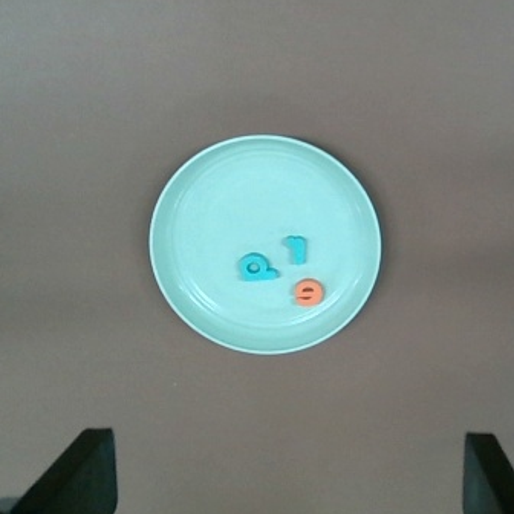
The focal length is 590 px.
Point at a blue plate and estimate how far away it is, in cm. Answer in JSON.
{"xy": [260, 216], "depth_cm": 52.3}
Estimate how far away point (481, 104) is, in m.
0.502
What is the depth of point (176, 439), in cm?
59.3
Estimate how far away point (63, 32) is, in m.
0.482
